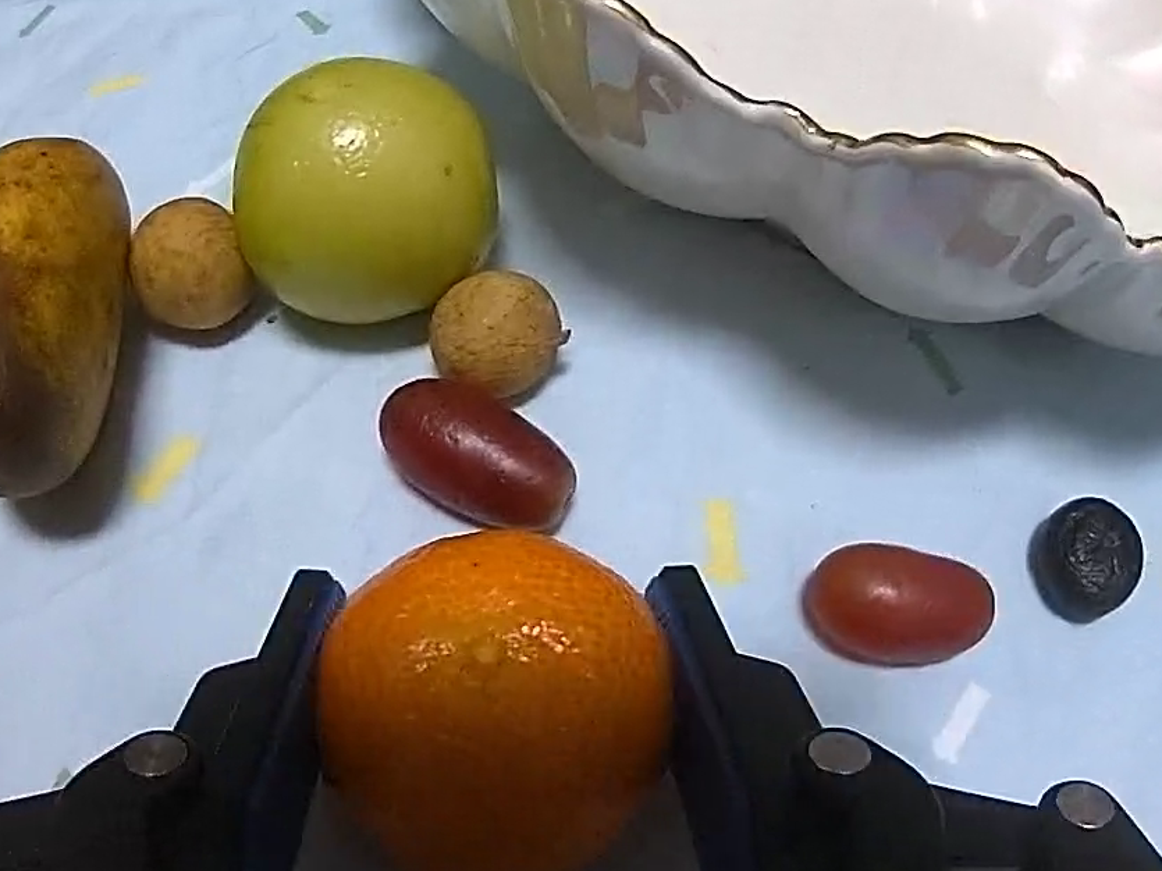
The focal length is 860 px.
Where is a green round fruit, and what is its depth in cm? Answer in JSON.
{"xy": [359, 170], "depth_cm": 13.6}
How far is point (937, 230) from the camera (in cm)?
10.3
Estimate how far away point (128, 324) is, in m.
0.163
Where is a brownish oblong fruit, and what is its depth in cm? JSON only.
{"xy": [28, 265], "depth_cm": 11.6}
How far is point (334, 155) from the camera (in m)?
0.136
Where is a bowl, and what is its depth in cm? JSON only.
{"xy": [870, 13], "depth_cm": 23.4}
